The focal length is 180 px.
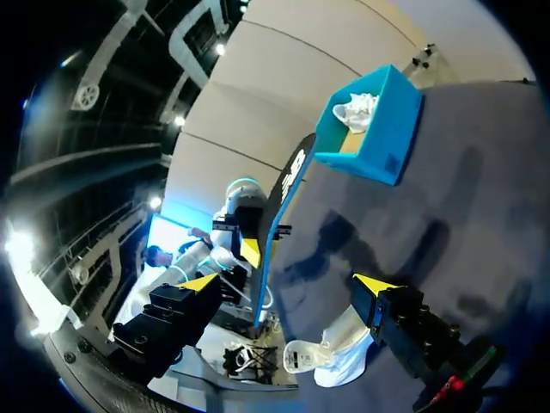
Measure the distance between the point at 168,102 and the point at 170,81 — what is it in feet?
2.23

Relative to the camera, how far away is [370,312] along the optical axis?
0.260 feet

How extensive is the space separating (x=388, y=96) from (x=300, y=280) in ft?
2.17

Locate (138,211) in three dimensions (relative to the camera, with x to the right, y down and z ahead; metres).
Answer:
(-4.742, -0.010, 4.343)

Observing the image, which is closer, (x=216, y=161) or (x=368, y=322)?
(x=368, y=322)

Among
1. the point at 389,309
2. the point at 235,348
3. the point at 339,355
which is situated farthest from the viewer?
the point at 235,348

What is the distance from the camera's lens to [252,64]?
139.1 cm

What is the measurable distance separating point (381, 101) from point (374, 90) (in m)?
0.20

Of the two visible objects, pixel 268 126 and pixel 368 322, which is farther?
pixel 268 126

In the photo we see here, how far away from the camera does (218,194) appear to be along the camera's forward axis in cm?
190.6

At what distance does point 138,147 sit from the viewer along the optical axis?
134.00 inches

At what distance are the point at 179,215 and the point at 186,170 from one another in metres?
0.58

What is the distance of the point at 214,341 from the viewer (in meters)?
2.28

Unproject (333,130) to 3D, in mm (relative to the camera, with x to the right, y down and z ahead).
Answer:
(186, -330, 668)

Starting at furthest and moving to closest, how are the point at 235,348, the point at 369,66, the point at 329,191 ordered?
the point at 235,348 > the point at 369,66 > the point at 329,191

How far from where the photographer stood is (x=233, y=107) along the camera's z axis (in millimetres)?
1604

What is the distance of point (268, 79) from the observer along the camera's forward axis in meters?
1.50

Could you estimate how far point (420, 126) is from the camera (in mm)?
336

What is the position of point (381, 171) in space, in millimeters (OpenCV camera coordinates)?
(216, -92, 369)

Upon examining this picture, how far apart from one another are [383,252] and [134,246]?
22.263 feet

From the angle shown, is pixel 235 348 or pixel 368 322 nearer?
pixel 368 322

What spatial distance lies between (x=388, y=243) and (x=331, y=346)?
250 millimetres

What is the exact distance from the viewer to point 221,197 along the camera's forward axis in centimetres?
192.8
